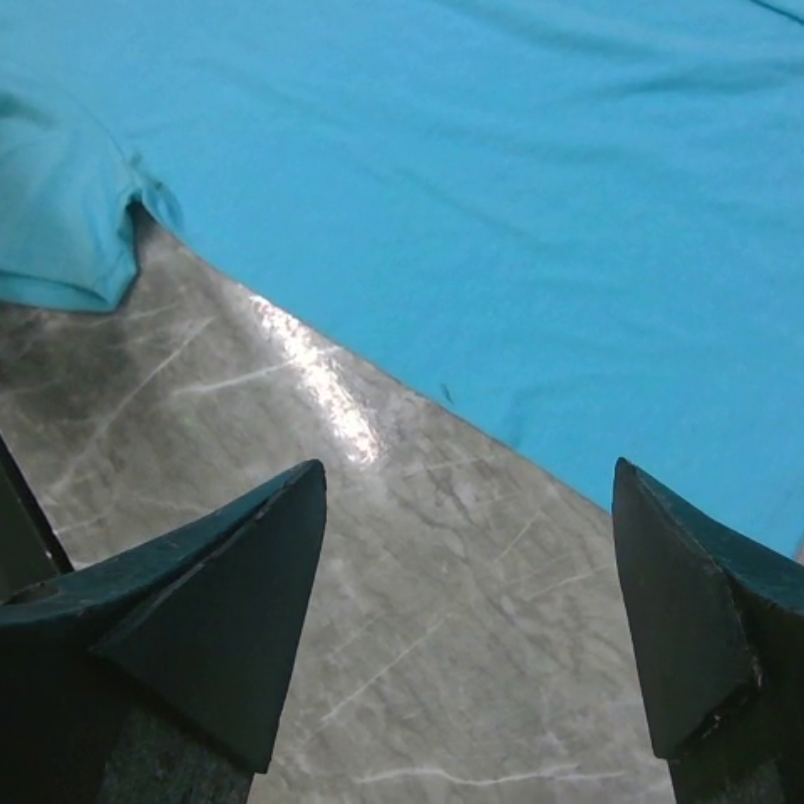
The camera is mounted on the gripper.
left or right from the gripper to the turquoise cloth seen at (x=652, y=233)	right
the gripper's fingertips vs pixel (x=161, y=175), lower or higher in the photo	lower
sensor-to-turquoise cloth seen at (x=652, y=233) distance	326mm
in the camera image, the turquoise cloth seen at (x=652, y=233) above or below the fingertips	above
